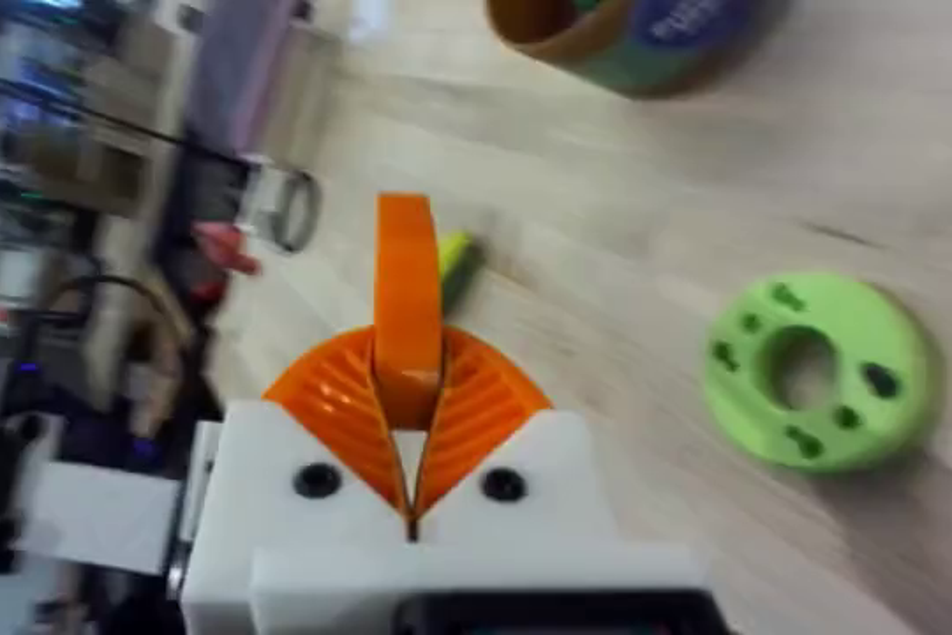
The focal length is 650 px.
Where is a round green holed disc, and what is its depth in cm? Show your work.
Pixel: (833, 438)
Edges: (820, 274), (820, 471)
Apparent size = 471 - 274 = 197 px
Physical size ≈ 8.5 cm
Depth = focal length * physical size / apparent size = 650 * 8.5 / 197 = 28.0 cm
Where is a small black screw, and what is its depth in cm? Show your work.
Pixel: (319, 477)
Edges: (293, 480), (341, 480)
Apparent size = 341 - 293 = 48 px
Physical size ≈ 1.1 cm
Depth = focal length * physical size / apparent size = 650 * 1.1 / 48 = 14.9 cm
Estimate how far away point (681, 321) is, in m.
0.357
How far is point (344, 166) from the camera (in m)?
0.747
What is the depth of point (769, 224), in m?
0.327
